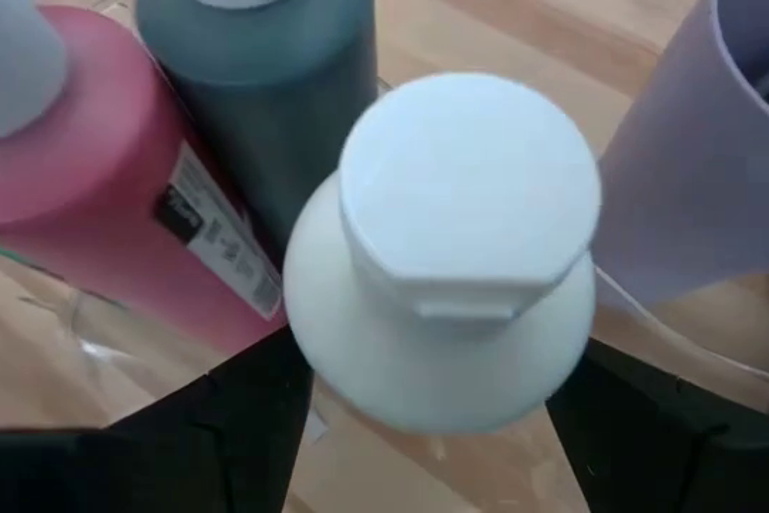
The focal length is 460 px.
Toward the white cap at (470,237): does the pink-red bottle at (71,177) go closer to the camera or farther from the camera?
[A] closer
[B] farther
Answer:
A
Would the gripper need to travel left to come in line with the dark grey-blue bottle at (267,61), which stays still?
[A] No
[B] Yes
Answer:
B
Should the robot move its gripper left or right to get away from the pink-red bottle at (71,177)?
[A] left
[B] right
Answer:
B
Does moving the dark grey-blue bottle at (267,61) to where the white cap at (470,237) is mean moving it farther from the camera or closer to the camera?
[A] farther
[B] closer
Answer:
B
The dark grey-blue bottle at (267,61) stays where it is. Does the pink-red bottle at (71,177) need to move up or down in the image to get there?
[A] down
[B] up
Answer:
B
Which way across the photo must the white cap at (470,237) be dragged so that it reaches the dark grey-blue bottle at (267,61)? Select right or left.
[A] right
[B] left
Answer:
B
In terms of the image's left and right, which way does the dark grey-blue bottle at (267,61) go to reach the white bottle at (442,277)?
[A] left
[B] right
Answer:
B
